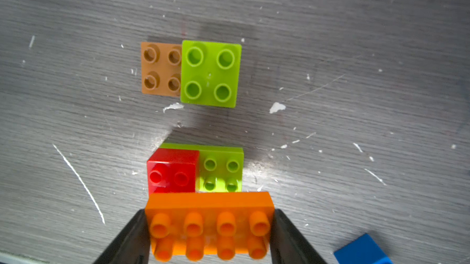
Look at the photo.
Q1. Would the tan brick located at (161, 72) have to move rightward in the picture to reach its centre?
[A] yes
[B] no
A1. [A]

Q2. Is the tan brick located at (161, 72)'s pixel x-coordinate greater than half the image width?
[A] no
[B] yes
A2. [A]

